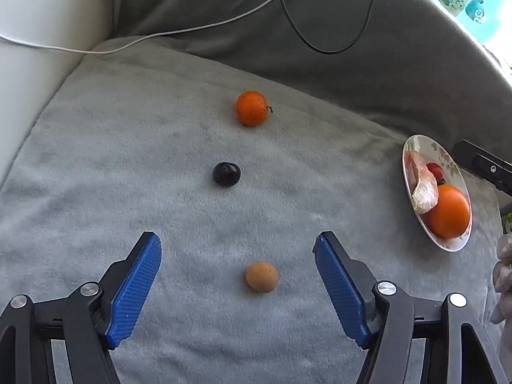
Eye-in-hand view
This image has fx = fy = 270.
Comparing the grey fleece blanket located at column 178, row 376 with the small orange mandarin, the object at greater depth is the small orange mandarin.
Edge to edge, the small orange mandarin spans 3.5cm.
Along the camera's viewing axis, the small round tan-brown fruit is 19.3cm out.
